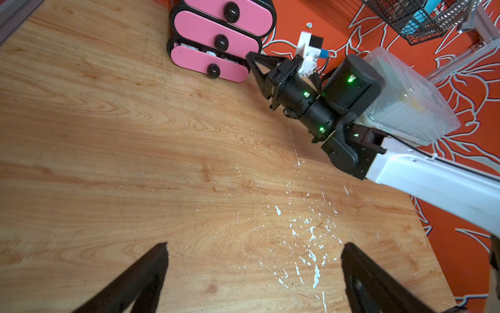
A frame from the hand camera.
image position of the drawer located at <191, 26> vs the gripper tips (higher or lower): higher
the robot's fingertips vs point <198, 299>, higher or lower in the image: higher
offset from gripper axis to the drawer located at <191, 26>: left 11.6 centimetres, up 13.7 centimetres
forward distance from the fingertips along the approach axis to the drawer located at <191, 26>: 33.9 centimetres
